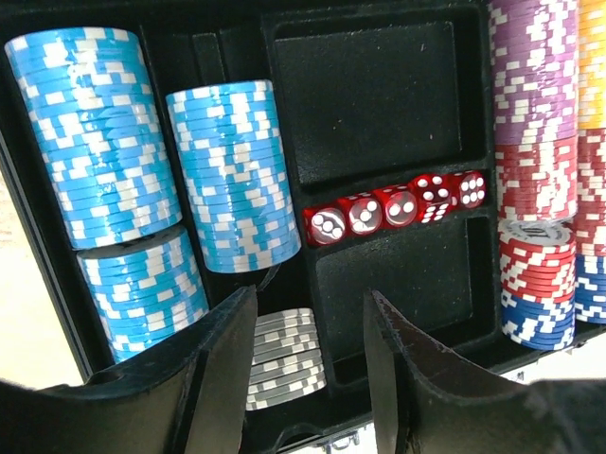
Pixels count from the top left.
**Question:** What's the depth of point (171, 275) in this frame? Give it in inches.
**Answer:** approximately 6.0 inches

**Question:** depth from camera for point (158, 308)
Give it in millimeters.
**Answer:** approximately 151 millimeters

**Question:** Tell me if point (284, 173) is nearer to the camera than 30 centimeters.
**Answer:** yes

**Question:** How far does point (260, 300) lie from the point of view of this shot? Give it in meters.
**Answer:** approximately 0.184 meters

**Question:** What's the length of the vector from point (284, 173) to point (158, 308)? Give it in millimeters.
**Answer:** approximately 68 millimeters

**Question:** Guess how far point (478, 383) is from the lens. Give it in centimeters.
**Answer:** approximately 6.6 centimeters

